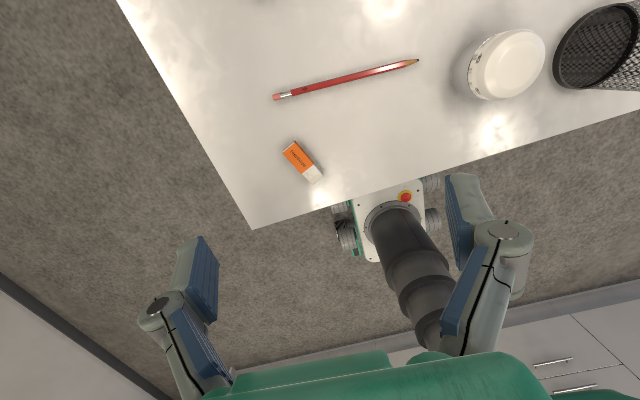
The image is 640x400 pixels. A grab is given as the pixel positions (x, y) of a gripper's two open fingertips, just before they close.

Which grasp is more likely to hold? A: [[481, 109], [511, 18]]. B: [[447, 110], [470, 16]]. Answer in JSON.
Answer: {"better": "A", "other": "slips"}

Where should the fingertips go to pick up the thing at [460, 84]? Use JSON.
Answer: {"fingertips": [[482, 108], [506, 19]]}

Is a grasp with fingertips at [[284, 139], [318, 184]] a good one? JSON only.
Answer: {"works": true}

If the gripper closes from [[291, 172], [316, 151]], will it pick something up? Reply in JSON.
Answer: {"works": true}

